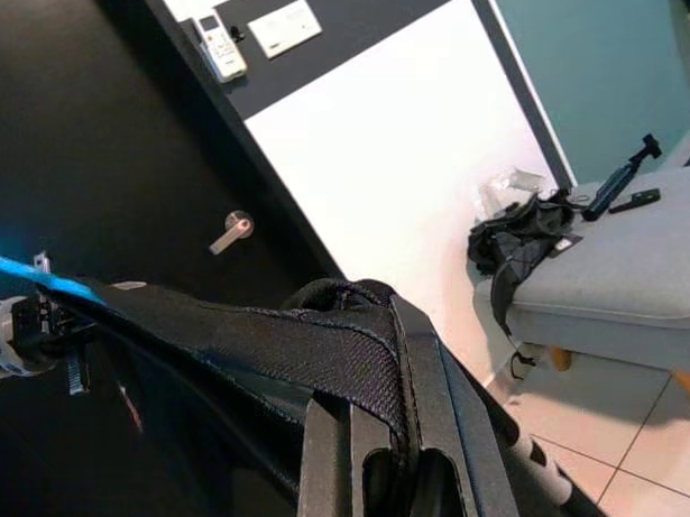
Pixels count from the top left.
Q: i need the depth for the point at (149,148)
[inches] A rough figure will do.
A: approximately 39 in
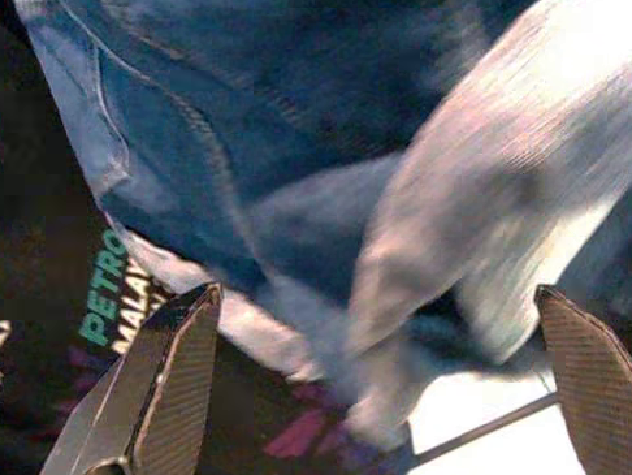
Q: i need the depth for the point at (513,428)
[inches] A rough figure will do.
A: approximately 31 in
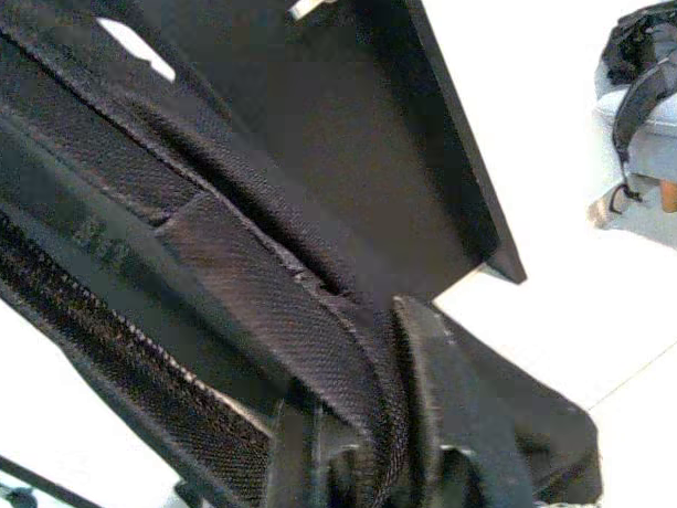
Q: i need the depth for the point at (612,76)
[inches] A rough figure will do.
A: approximately 38 in
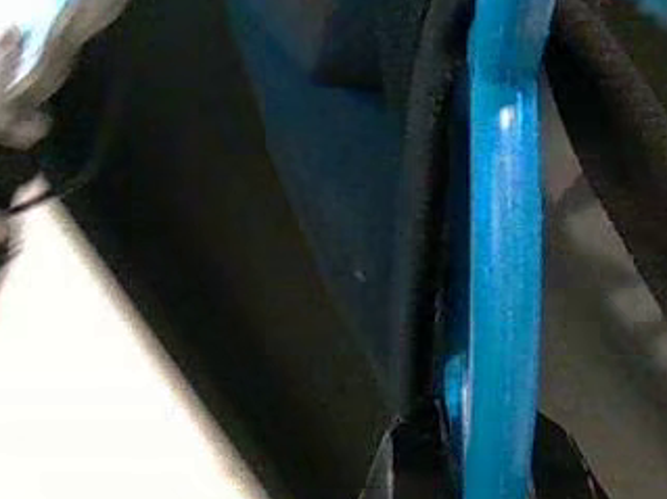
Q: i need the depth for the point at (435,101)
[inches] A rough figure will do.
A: approximately 3 in
